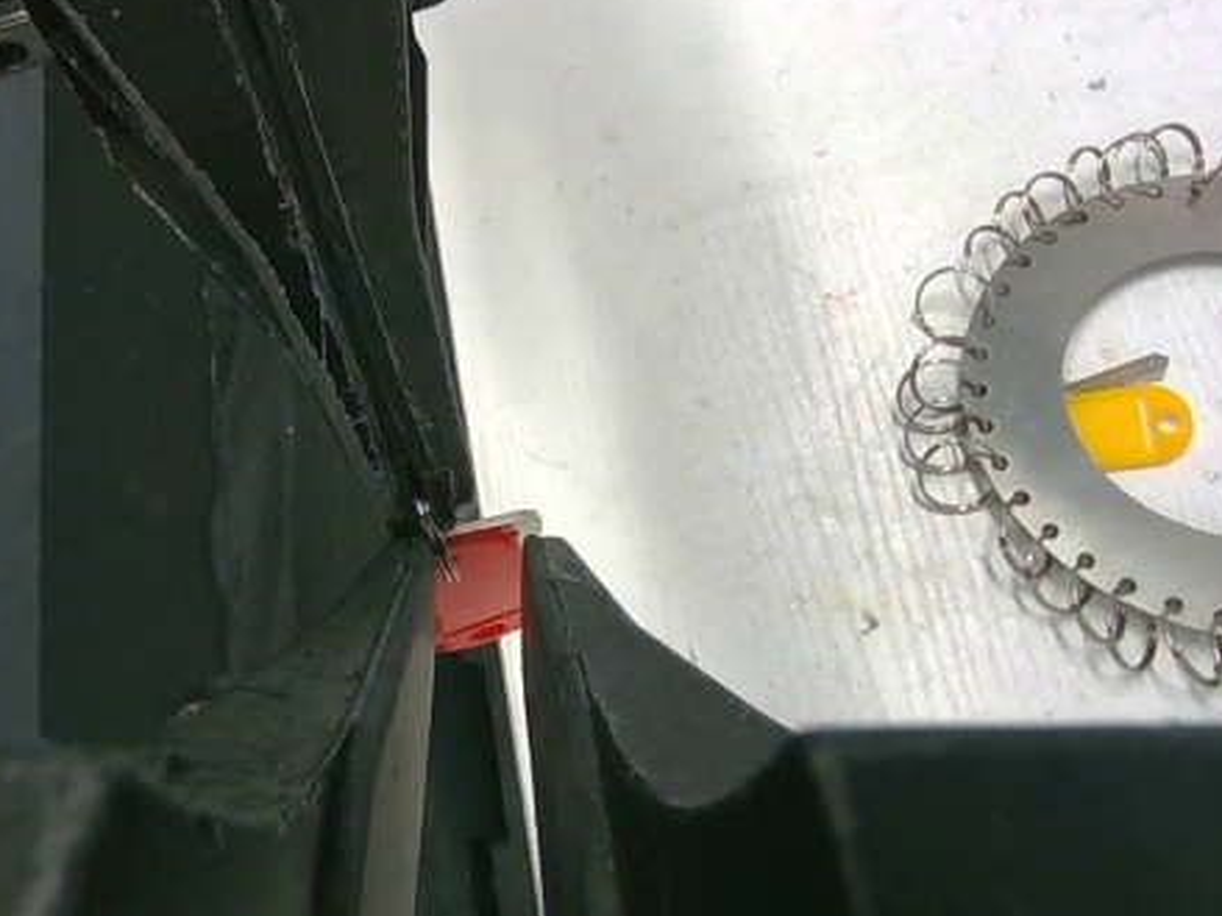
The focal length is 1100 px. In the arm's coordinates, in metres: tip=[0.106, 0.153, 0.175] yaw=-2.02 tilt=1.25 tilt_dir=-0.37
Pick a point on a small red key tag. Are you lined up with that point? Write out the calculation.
Small red key tag: at (480, 588)
Spot straight below the gripper: (473, 559)
Offset right in the picture ≈ 0.001 m
Offset up in the picture ≈ -0.004 m
Picture right, in the arm's axes = (cos(yaw), sin(yaw)) = (cos(-2.02), sin(-2.02)) = (-0.434, -0.901)
Picture up, in the arm's axes = (-sin(yaw), cos(yaw)) = (0.901, -0.434)
Move = offset right * picture right + offset up * picture up = 0.001 * (-0.434, -0.901) + (-0.004) * (0.901, -0.434) = (-0.004, 0.001) m
Goal = tip + move = (0.106, 0.153) + (-0.004, 0.001) = (0.102, 0.154) m
Length of the move = sqrt((-0.004)^2 + 0.001^2) = 0.004 m
Lined up (within 0.02 m)? 0.004 < 0.02, so yes
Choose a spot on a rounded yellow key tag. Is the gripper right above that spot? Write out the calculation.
Rounded yellow key tag: at (1131, 427)
Spot straight below the gripper: (473, 559)
Offset right in the picture ≈ 0.142 m
Offset up in the picture ≈ 0.072 m
Picture right, in the arm's axes = (cos(yaw), sin(yaw)) = (cos(-2.02), sin(-2.02)) = (-0.434, -0.901)
Picture up, in the arm's axes = (-sin(yaw), cos(yaw)) = (0.901, -0.434)
Move = offset right * picture right + offset up * picture up = 0.142 * (-0.434, -0.901) + 0.072 * (0.901, -0.434) = (0.003, -0.159) m
Goal = tip + move = (0.106, 0.153) + (0.003, -0.159) = (0.109, -0.006) m
Length of the move = sqrt(0.003^2 + (-0.159)^2) = 0.159 m
Lined up (within 0.02 m)? 0.159 >= 0.02, so no
